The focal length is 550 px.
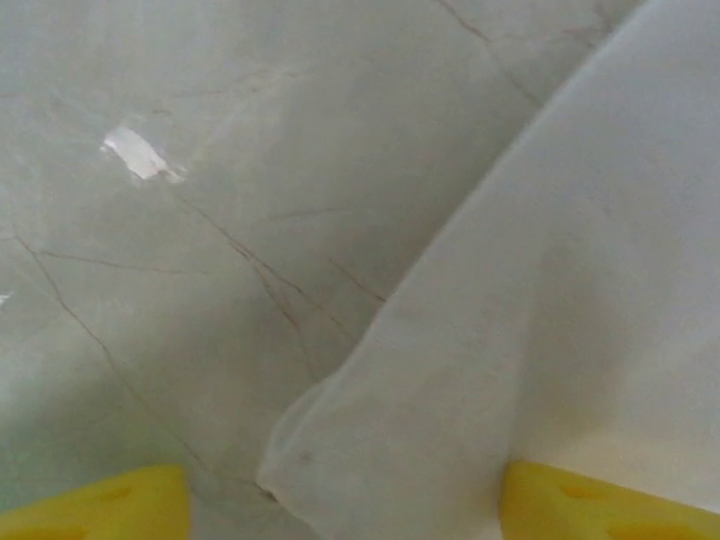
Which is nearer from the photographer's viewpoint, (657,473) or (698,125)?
(698,125)

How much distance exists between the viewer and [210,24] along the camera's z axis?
0.067 meters

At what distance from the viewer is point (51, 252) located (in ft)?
0.258

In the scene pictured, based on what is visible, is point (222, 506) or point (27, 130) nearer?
point (27, 130)

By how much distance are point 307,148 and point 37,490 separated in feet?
0.261

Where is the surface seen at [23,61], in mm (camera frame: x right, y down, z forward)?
(-43, -27, 69)

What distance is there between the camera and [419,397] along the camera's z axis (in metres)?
0.089

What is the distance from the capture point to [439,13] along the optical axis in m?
0.067

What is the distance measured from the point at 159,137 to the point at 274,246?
21 mm

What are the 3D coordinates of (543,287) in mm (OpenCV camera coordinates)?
(27, 3, 82)

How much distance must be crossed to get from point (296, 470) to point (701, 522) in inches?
2.35

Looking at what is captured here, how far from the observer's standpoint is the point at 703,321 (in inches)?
3.31

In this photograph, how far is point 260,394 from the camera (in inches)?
3.48

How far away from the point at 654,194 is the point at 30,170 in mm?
85

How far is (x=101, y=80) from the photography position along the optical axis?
0.228 ft

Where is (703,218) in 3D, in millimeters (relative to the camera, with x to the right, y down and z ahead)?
(48, -7, 78)

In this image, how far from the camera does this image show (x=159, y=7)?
0.067 meters

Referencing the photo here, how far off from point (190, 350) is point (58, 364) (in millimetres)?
22

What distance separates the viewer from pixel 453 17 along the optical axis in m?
0.068

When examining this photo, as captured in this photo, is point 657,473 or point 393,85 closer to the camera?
point 393,85

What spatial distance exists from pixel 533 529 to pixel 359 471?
0.098 ft
